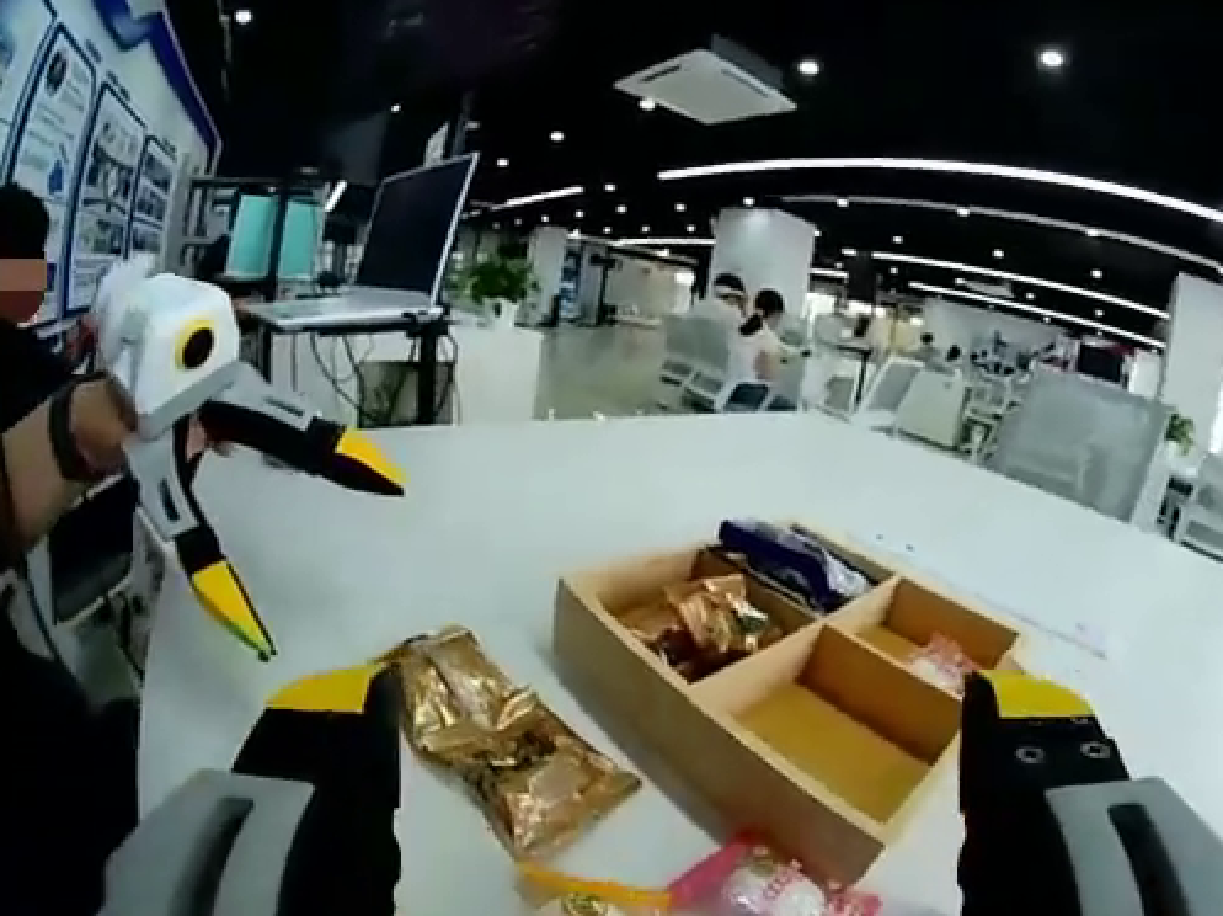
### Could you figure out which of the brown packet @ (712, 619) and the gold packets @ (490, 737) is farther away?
The brown packet.

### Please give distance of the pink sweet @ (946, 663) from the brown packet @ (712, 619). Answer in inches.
5.5 in.

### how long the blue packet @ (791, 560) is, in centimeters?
8.7 cm.

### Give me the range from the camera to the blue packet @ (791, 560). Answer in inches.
11.8 in.

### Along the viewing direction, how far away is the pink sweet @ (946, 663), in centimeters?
25.1 cm.

